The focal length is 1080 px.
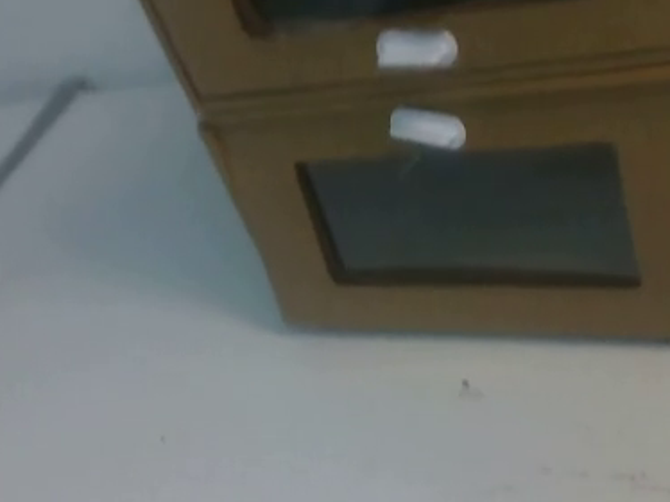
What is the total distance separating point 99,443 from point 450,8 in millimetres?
333

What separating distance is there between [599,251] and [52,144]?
2.311ft

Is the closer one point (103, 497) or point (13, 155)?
point (103, 497)

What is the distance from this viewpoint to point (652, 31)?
441 millimetres

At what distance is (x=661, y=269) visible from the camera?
506 mm

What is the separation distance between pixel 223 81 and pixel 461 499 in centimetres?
24.2

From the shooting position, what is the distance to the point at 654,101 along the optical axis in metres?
0.46

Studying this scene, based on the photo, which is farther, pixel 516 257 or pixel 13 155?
pixel 13 155

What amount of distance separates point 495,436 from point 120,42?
0.73 meters

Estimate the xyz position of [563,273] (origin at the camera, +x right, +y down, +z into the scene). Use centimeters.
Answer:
(11.6, 1.1, 54.7)

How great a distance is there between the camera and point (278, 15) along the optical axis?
531mm

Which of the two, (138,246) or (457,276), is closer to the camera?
(457,276)

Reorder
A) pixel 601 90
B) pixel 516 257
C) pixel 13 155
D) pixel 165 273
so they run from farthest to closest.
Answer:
pixel 13 155
pixel 165 273
pixel 516 257
pixel 601 90

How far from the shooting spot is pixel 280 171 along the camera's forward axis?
586mm

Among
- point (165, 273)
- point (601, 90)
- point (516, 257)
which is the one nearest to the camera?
point (601, 90)

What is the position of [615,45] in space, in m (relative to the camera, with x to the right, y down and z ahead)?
(0.116, -0.085, 0.453)

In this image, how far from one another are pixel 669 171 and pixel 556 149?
5.6 cm

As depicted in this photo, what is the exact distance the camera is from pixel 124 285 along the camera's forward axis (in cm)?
79.6

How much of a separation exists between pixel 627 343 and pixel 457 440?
0.10 meters

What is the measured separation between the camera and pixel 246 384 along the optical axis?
25.14 inches

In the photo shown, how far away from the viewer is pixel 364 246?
1.976 feet

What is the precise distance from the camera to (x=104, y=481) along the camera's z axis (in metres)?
0.61

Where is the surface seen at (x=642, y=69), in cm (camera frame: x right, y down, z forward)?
(12.8, -7.6, 45.3)
